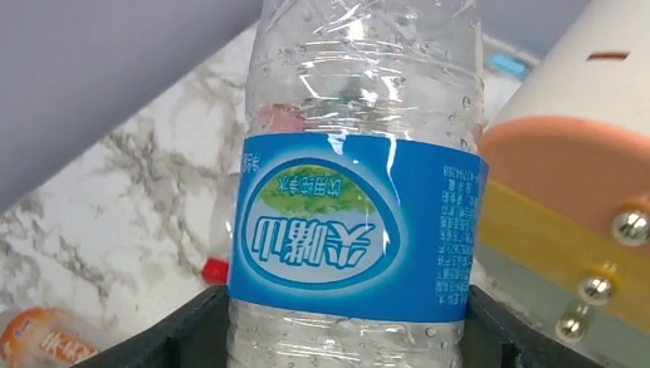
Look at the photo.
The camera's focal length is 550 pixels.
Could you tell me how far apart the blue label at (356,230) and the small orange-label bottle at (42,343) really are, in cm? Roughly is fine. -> 45 cm
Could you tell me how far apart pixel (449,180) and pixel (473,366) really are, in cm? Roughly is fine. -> 4 cm
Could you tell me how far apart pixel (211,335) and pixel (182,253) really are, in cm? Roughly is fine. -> 46 cm
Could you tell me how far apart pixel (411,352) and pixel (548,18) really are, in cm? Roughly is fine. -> 55 cm
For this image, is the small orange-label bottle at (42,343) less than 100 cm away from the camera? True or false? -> true
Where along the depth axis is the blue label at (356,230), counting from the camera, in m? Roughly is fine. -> 0.12 m
